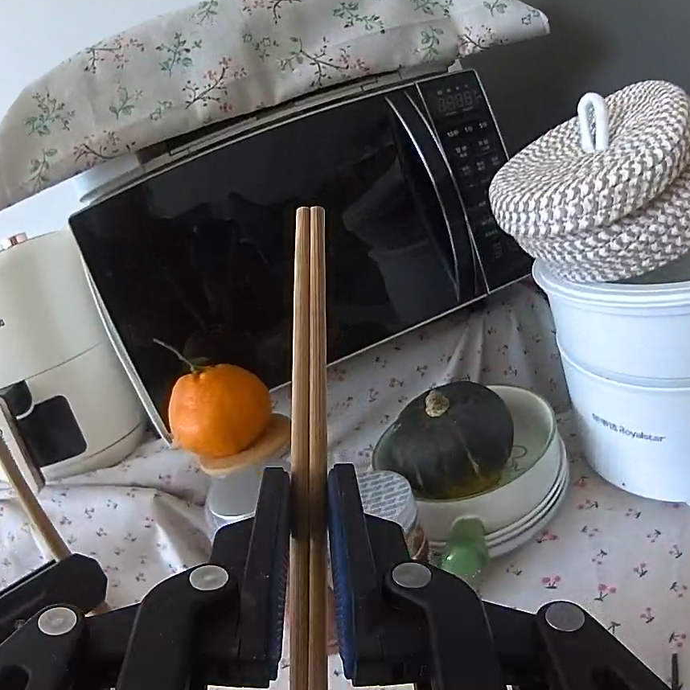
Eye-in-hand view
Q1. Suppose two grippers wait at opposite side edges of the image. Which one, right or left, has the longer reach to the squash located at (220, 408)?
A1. right

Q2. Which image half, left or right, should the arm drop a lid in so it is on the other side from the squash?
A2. right

